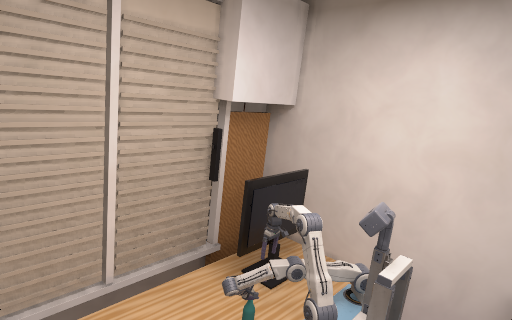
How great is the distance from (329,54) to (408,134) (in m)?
0.88

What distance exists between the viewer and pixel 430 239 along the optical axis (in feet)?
7.59

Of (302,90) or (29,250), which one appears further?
(302,90)

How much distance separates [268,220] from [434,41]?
63.72 inches

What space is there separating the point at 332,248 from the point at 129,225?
5.305 ft

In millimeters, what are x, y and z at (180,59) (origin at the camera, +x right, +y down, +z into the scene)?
(-487, -648, 2184)

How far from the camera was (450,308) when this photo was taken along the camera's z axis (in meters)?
2.27

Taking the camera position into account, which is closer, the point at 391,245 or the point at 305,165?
the point at 391,245

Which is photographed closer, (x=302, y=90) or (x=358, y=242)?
(x=358, y=242)

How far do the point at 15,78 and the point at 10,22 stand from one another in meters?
0.24

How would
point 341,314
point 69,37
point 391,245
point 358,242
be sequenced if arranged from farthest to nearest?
point 358,242
point 391,245
point 69,37
point 341,314

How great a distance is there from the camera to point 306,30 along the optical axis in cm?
280.6

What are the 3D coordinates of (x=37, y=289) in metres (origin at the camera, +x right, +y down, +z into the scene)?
(-1.203, 0.713, 1.865)

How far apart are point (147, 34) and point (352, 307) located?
183.3cm

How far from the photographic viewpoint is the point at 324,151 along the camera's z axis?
2794mm

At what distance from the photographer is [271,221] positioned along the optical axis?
1633 mm

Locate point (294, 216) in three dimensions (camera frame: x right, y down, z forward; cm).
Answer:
(16.3, 23.9, 143.2)

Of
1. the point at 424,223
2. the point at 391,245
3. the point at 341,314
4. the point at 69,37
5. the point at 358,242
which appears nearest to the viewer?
the point at 341,314

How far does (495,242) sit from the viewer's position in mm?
2071

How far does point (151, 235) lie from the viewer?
2330 millimetres

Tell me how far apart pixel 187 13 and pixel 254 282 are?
168.9 centimetres

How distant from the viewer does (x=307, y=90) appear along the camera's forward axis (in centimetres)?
285.0

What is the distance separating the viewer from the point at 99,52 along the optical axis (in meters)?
1.83
